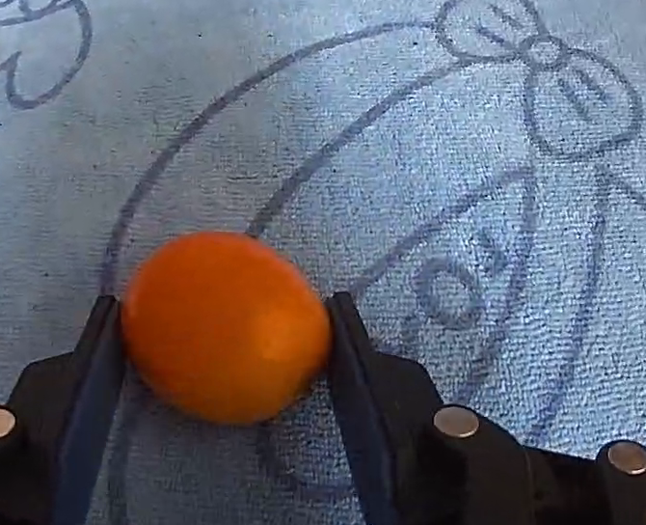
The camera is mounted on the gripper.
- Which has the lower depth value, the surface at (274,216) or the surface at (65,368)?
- It looks like the surface at (65,368) is nearer.
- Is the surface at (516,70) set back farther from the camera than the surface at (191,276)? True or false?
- True
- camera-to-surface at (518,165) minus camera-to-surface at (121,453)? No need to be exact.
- Something like 3 cm.
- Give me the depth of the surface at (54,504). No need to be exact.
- It's 7 cm away.
